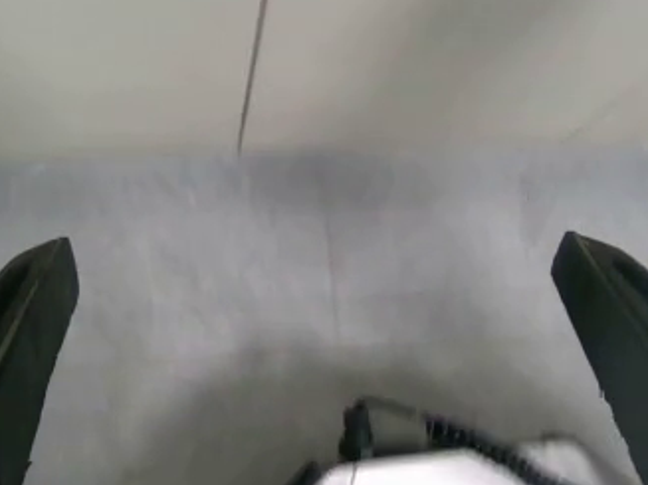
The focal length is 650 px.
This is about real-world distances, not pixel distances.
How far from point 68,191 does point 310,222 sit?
1.043 feet

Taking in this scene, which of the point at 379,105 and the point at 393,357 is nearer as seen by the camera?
the point at 379,105

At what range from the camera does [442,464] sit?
554mm

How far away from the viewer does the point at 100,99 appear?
62.0 cm

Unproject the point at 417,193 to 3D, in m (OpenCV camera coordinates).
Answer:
(0.125, -0.067, 0.910)

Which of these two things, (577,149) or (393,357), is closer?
(393,357)

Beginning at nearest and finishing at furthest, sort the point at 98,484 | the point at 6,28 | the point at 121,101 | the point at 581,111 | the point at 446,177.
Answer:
1. the point at 6,28
2. the point at 121,101
3. the point at 98,484
4. the point at 581,111
5. the point at 446,177

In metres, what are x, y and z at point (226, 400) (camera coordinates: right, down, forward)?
(-0.121, 0.195, 0.774)

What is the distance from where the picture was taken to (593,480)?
1.939 feet

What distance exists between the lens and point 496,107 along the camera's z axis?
0.777 meters

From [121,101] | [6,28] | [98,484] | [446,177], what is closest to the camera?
[6,28]

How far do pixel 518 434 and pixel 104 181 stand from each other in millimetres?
628

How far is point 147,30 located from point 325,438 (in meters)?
0.507

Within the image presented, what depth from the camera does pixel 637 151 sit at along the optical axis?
40.07 inches

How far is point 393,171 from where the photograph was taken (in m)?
0.914

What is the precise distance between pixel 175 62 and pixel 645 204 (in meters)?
0.735

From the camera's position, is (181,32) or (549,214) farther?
(549,214)

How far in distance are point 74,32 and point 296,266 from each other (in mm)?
418

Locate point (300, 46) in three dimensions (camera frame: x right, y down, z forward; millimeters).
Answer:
(-24, -176, 592)

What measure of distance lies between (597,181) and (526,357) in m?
0.299

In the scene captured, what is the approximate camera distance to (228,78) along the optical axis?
620mm

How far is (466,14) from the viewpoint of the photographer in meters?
0.585

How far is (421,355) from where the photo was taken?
2.750ft
